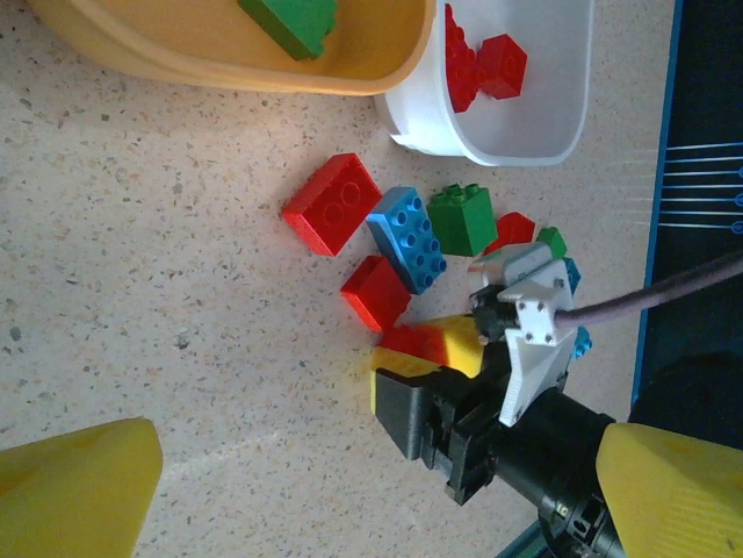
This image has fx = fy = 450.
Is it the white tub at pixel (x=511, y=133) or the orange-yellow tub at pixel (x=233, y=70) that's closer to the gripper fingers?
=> orange-yellow tub
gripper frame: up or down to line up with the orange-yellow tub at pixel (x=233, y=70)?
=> up
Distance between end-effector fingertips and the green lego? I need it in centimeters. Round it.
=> 20
